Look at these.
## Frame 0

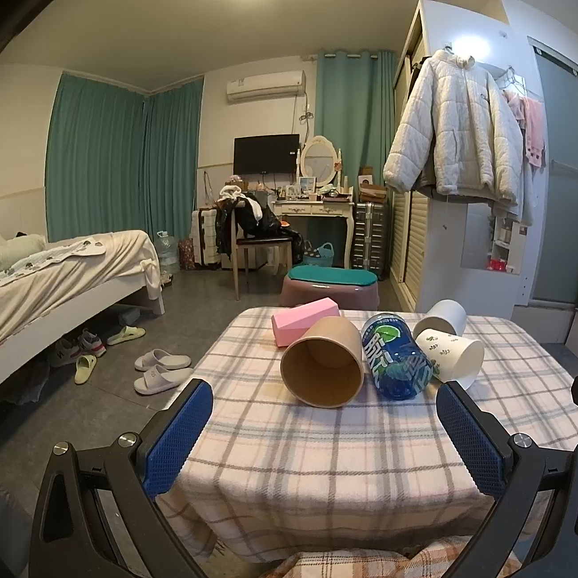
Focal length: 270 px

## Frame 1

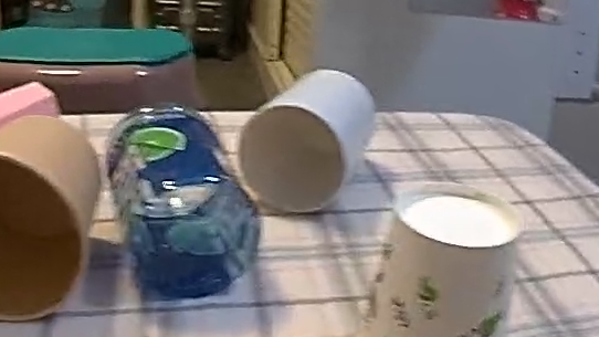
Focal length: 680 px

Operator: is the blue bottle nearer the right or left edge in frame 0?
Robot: Right
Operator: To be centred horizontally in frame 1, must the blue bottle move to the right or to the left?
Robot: Right
